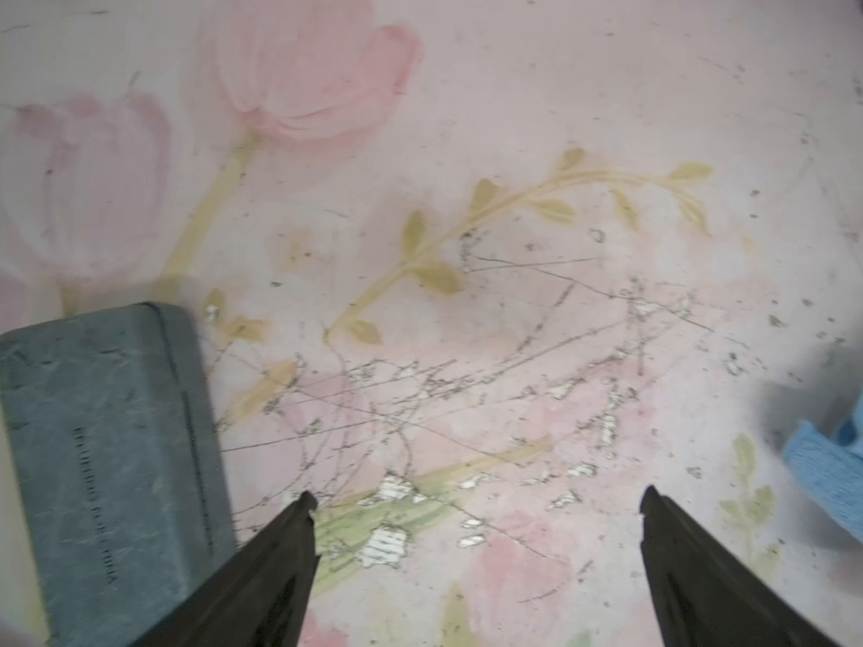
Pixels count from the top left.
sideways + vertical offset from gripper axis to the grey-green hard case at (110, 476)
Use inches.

6.4 inches left and 1.7 inches down

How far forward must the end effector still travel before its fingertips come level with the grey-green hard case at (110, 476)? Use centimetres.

5.0 centimetres

